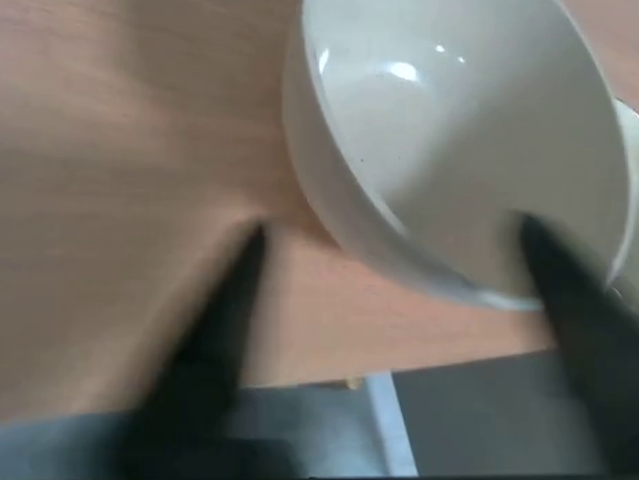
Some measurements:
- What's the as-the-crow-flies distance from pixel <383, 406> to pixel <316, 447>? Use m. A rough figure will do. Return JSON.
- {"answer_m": 0.18}
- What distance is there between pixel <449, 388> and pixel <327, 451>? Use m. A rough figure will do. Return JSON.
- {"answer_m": 0.32}
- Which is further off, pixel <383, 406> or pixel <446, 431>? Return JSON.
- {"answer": "pixel <383, 406>"}
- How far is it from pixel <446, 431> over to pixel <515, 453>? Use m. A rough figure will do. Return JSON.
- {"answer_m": 0.16}
